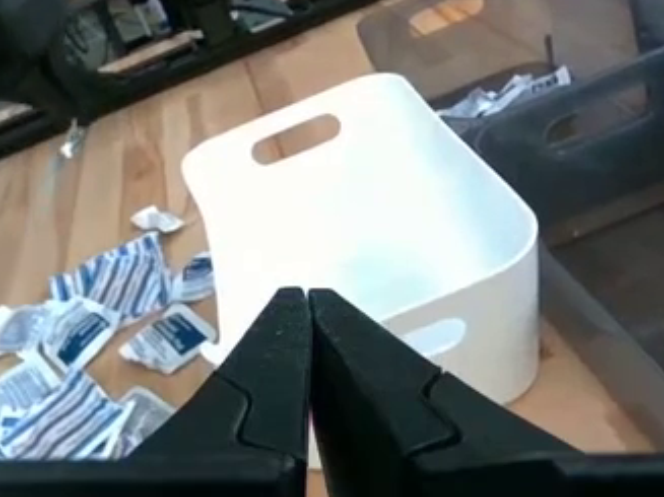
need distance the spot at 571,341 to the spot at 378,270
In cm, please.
11 cm

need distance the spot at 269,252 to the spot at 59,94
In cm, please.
20 cm

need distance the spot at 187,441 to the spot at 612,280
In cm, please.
30 cm

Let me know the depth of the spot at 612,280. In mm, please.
About 325 mm from the camera.

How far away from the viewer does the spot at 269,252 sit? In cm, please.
Roughly 42 cm from the viewpoint.

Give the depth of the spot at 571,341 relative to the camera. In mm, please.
That's 297 mm.

